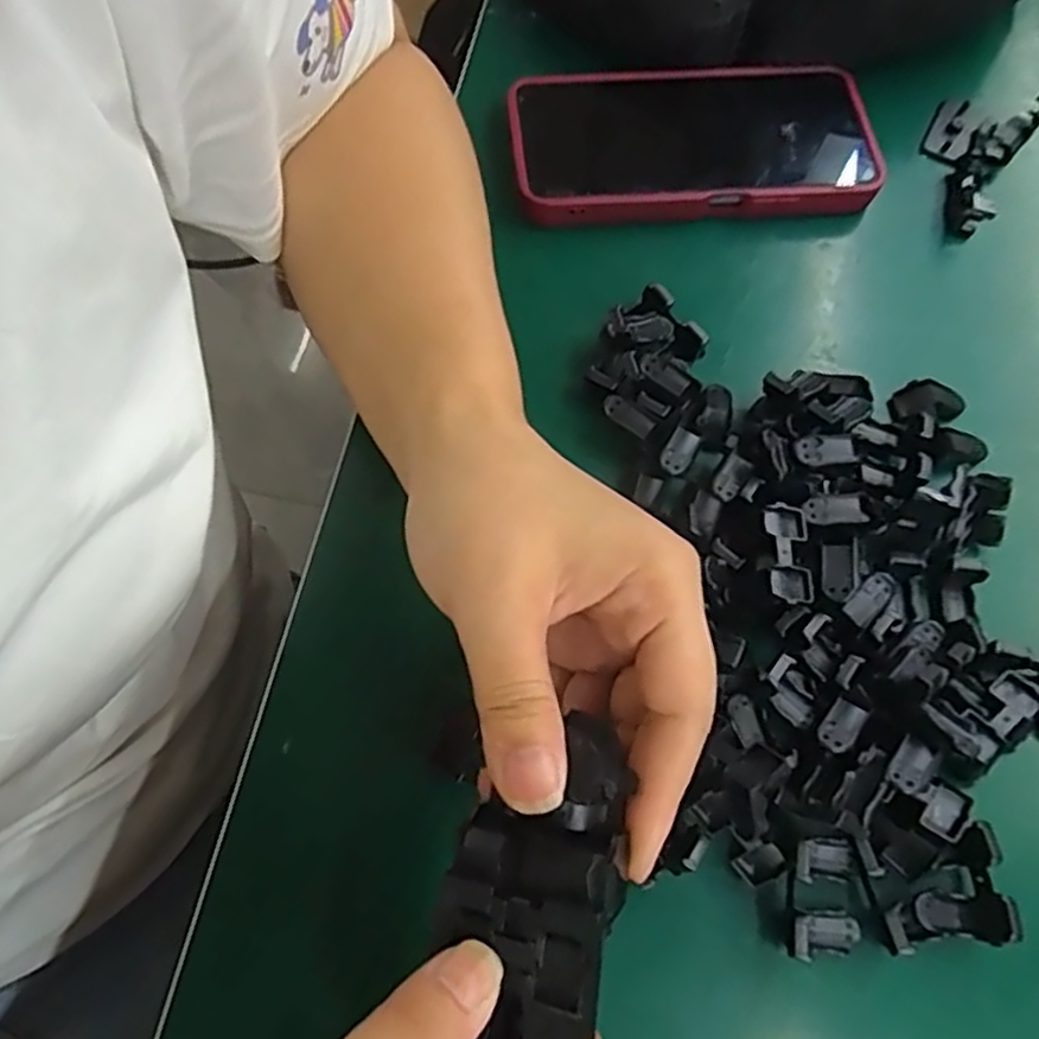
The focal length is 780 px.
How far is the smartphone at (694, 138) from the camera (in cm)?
36.9
